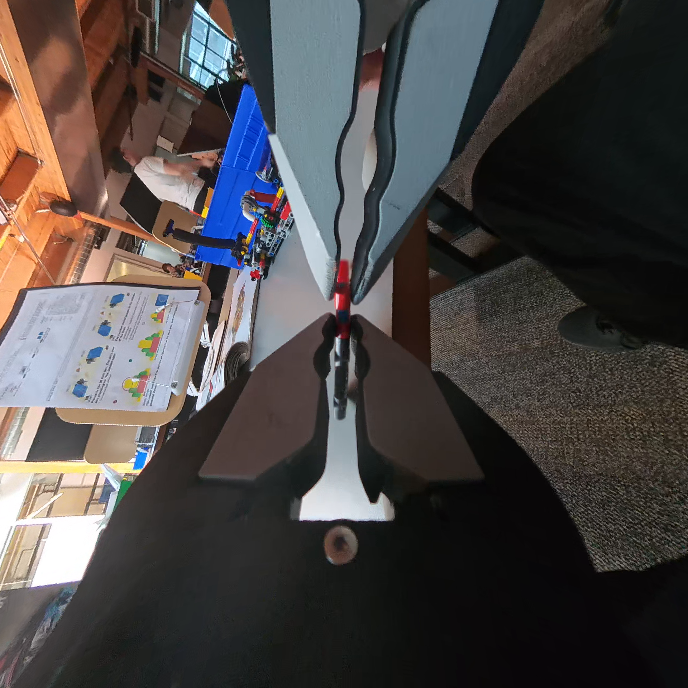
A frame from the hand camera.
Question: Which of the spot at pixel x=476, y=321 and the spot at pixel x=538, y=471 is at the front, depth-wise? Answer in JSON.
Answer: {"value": "spot at pixel x=538, y=471"}

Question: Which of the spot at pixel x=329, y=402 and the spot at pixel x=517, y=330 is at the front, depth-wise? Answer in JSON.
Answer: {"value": "spot at pixel x=329, y=402"}

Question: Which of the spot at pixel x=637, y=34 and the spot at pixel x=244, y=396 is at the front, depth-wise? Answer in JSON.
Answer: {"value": "spot at pixel x=244, y=396"}

